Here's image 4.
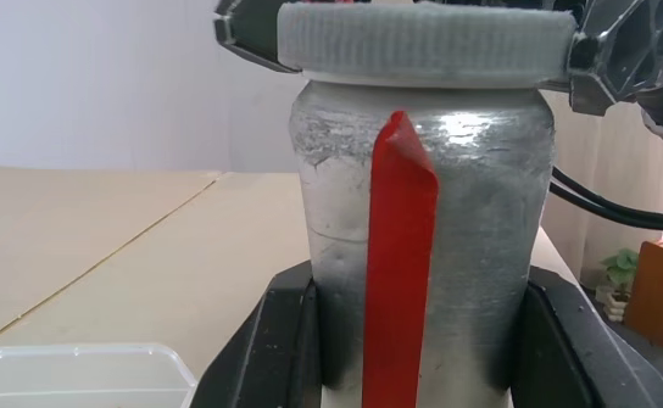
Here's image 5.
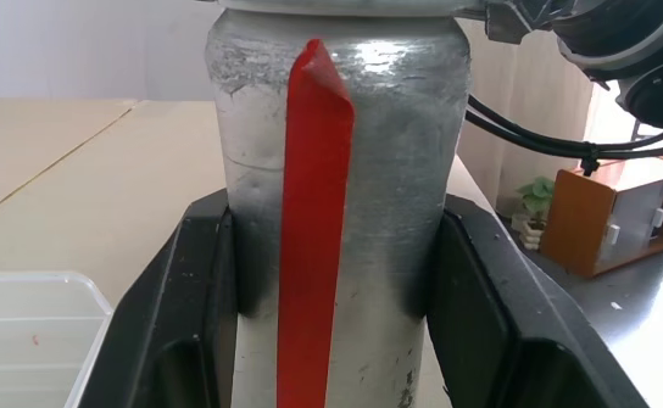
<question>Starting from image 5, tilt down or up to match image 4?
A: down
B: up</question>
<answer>B</answer>
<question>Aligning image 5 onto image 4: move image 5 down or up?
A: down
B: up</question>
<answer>A</answer>
